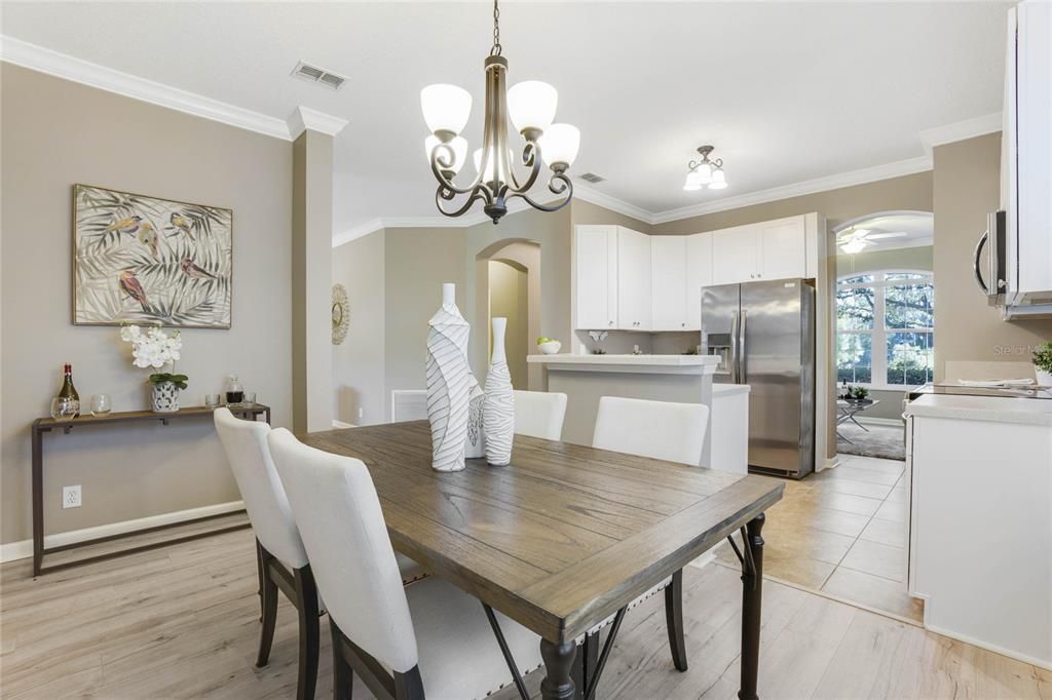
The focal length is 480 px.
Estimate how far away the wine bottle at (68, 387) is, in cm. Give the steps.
Edges: (66, 363), (70, 417)
Physical size ≈ 28.6 cm
Size in pixels = √((70 - 66)² + (417 - 363)²) = 54 px
Depth = focal length × physical size / size in pixels = 480 × 28.6 / 54 = 254.2 cm
